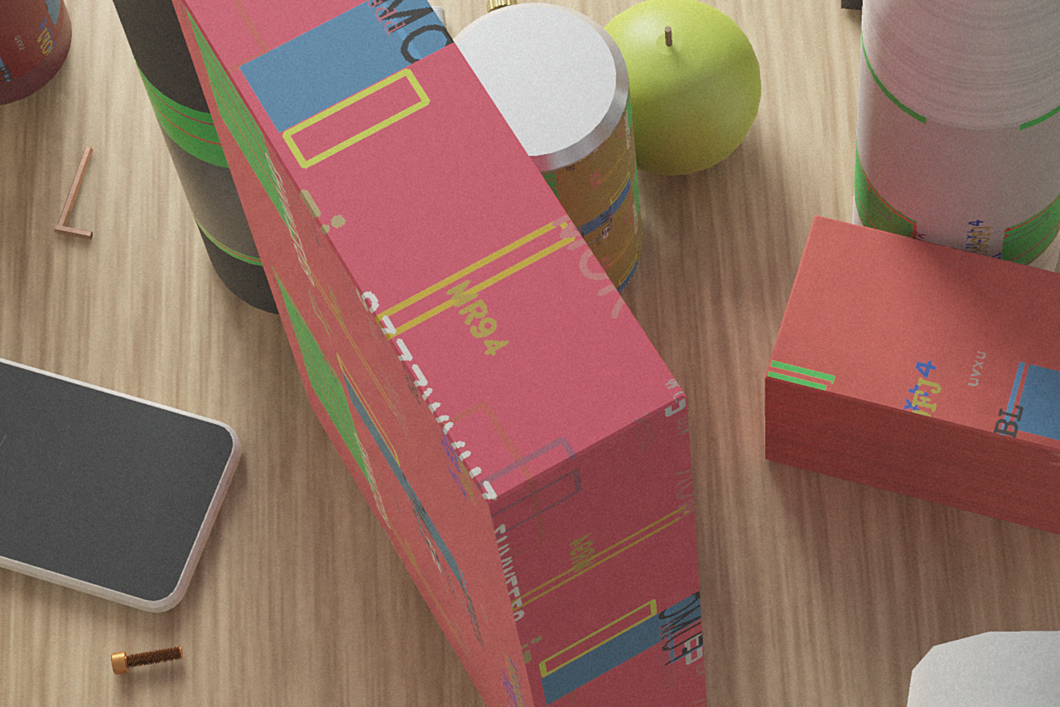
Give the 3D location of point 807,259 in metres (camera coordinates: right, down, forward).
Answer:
(0.095, -0.032, 1.026)

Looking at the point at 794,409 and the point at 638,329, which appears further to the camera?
the point at 794,409

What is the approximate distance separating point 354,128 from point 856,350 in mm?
271

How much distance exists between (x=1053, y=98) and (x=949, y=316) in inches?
3.83

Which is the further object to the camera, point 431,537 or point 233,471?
point 233,471

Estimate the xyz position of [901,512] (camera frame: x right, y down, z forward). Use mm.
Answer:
(131, 56, 1059)

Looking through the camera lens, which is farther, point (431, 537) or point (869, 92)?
point (869, 92)

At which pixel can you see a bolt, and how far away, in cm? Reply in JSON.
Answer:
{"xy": [143, 658], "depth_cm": 105.1}

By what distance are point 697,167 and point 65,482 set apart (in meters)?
0.256

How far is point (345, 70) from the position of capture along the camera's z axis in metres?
0.805

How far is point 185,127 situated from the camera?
0.994 metres

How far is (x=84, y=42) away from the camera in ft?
3.834

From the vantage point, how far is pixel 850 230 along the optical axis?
3.376ft

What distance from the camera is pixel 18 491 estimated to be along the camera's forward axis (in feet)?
3.542

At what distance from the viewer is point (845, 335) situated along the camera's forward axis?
3.321ft

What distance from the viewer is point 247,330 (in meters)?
1.110

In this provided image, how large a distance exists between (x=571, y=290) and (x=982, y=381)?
0.888 feet

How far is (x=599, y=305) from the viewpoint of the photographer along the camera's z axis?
769mm
